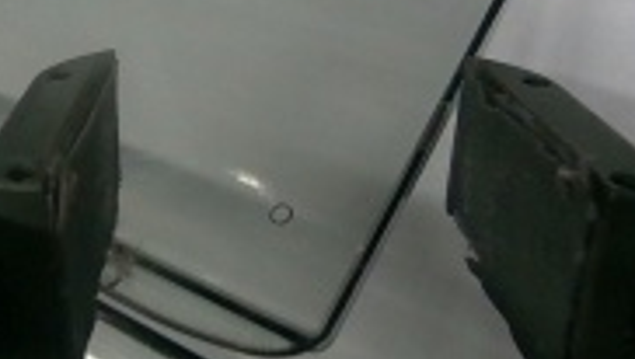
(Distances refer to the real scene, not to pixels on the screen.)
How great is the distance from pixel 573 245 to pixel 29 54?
5.41 inches

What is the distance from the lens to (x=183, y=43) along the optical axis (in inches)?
6.30

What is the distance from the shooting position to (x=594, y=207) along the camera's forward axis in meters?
0.075

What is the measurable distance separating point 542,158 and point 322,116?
2.63 inches

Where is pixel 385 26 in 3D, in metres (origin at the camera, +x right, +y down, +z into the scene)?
(0.013, -0.030, 0.147)

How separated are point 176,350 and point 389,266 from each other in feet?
0.170

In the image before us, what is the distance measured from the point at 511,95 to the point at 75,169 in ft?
0.167

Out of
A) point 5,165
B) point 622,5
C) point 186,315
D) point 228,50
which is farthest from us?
point 228,50

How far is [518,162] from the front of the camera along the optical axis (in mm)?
88

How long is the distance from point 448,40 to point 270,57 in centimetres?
3.5

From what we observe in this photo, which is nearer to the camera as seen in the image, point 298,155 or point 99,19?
point 298,155

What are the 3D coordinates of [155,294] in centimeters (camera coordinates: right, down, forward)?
(-1.8, 1.3, 8.6)

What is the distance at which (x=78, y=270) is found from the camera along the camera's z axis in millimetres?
75

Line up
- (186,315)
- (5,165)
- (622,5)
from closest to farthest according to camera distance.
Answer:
(5,165)
(186,315)
(622,5)

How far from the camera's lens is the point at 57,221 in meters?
0.071

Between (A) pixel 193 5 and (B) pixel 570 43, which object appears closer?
(B) pixel 570 43

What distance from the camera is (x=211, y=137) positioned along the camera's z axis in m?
0.151

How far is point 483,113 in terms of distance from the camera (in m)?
0.094

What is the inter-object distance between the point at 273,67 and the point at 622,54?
0.204 ft

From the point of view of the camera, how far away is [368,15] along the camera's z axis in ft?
0.489

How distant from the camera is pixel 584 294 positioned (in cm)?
7.6

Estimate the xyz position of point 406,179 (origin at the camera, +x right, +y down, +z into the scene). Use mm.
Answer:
(15, 0, 137)
